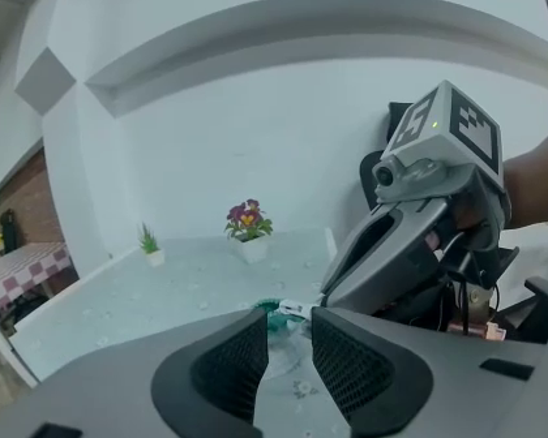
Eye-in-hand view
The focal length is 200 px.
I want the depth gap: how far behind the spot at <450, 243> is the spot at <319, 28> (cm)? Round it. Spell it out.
Thirty-eight centimetres
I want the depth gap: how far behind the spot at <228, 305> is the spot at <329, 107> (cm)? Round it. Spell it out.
Twenty-one centimetres
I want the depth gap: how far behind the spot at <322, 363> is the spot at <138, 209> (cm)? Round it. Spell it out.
Seventy-five centimetres
